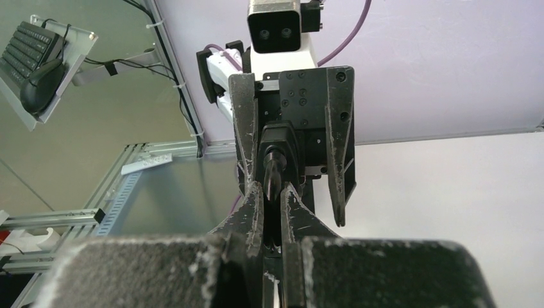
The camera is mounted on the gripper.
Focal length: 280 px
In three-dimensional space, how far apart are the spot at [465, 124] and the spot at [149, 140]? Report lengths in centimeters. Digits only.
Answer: 100.8
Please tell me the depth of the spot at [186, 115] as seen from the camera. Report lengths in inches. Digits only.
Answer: 31.1
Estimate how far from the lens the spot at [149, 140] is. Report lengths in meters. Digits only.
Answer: 0.958
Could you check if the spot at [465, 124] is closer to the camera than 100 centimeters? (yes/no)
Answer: yes
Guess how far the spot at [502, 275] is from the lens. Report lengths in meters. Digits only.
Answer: 0.464
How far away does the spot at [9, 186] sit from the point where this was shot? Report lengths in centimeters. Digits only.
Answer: 125.4
